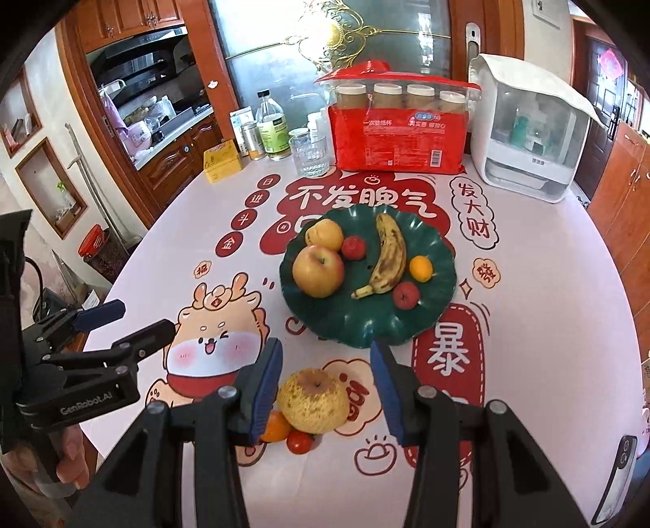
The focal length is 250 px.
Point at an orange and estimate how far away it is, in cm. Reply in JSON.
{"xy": [421, 268], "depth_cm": 30.3}
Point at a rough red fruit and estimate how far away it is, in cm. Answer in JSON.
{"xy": [353, 248], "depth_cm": 33.9}
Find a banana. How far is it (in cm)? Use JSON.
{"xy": [391, 265], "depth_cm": 30.2}
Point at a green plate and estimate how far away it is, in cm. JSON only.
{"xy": [339, 318], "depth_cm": 30.3}
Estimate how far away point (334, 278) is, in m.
0.298
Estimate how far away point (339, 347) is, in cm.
29.0
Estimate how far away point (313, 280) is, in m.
0.292
